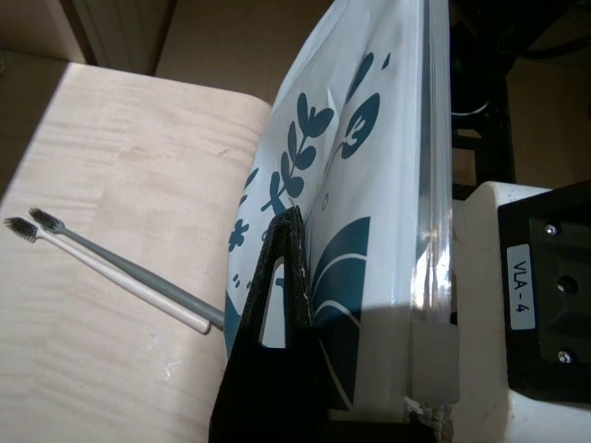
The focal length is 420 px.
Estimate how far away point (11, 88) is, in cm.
38.2
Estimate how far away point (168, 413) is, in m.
0.286
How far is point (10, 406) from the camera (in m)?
0.280
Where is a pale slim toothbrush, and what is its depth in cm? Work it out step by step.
Position in the image: (22, 226)
Edge pixels: (7, 218), (209, 330)
Apparent size = sqrt((209 - 7)^2 + (330 - 218)^2) = 231 px
Physical size: about 17.7 cm
Distance from the camera = focal length * physical size / apparent size = 420 * 17.7 / 231 = 32.2 cm
